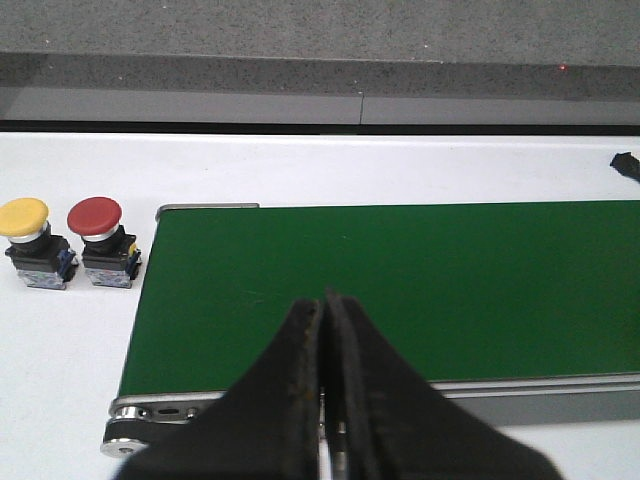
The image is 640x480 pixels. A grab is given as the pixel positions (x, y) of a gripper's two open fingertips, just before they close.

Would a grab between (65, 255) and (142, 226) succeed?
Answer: Yes

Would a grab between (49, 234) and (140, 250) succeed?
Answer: No

